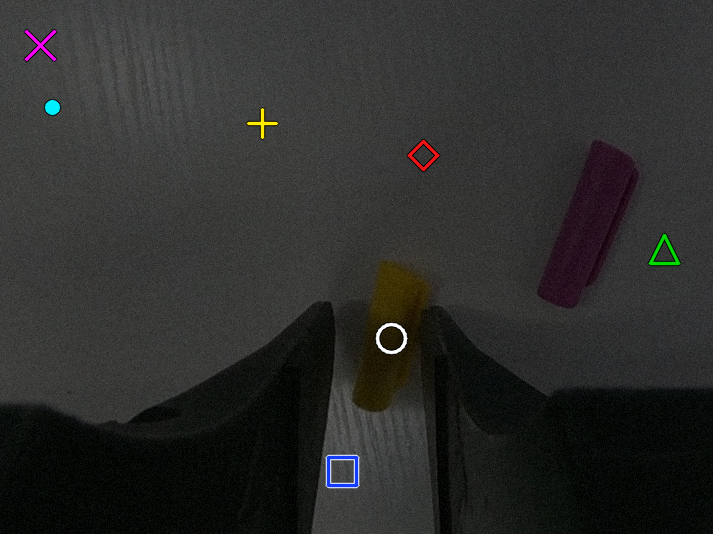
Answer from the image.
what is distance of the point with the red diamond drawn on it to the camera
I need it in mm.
142 millimeters

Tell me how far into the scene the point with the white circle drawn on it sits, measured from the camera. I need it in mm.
147 millimeters

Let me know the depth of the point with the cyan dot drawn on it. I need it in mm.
161 millimeters

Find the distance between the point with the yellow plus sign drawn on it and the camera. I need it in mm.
149 millimeters

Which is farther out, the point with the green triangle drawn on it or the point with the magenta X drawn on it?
The point with the magenta X drawn on it

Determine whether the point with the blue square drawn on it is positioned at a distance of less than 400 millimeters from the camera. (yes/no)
Yes

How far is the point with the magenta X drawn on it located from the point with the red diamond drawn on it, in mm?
114 millimeters

